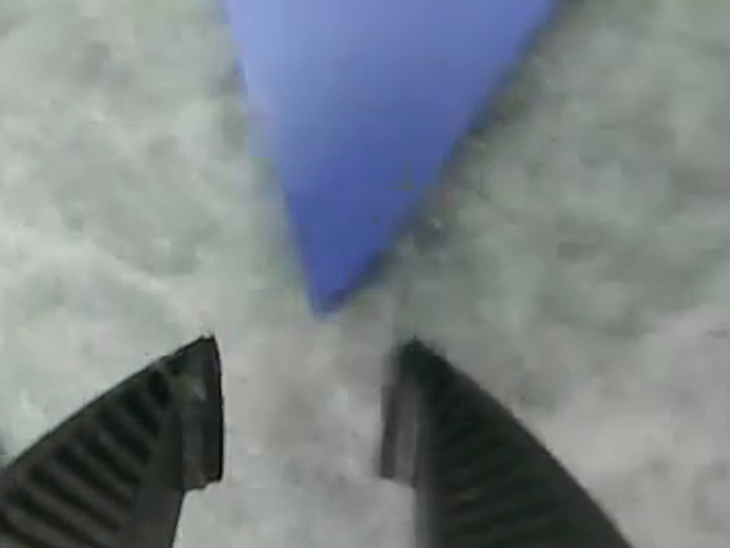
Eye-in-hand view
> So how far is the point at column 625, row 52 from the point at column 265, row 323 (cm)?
My estimate is 5.9 cm.
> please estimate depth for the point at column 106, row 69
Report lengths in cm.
11.2 cm from the camera.
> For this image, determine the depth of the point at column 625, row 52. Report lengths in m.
Somewhere near 0.112 m.
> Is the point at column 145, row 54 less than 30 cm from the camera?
Yes
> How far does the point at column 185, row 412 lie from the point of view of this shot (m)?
It's roughly 0.110 m from the lens.
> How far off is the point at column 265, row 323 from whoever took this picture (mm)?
134 mm, roughly.
